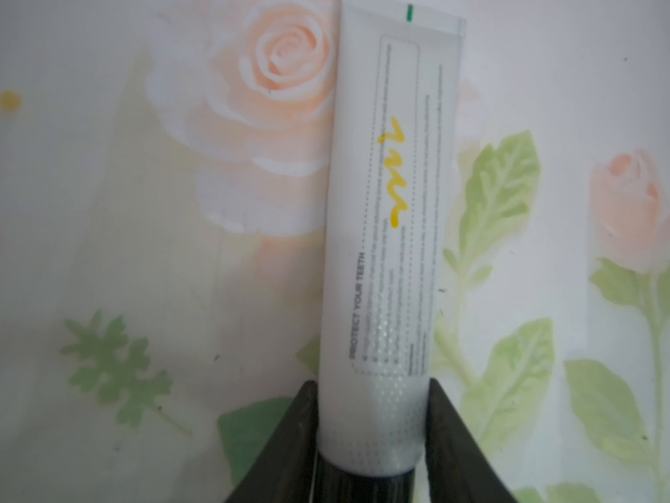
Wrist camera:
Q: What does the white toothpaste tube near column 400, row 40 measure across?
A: 0.039 meters
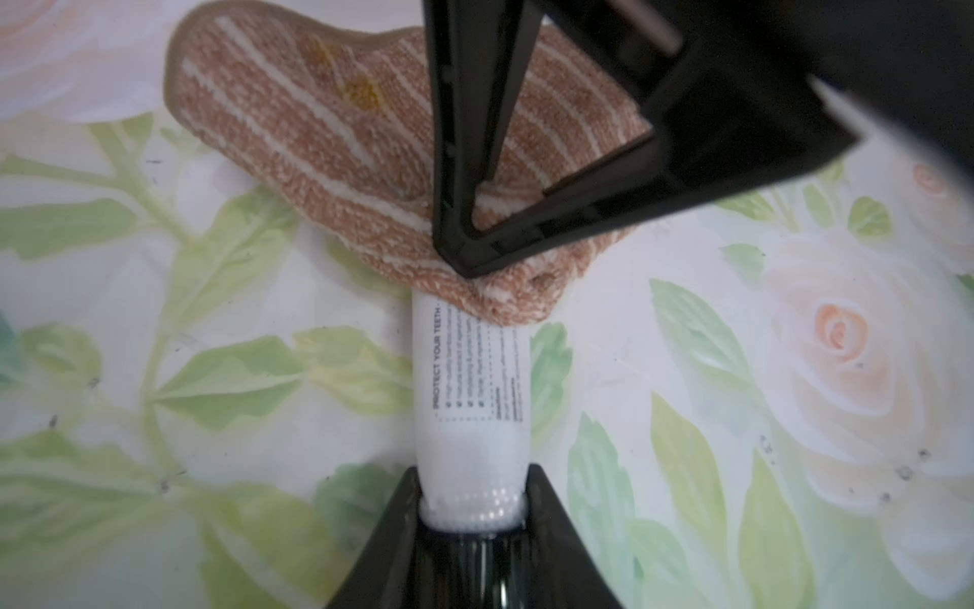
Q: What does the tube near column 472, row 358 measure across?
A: 0.032 meters
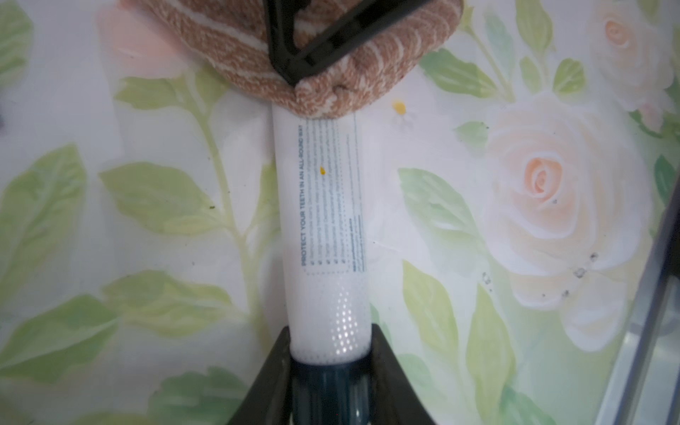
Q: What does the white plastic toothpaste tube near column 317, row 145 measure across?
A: 0.033 meters
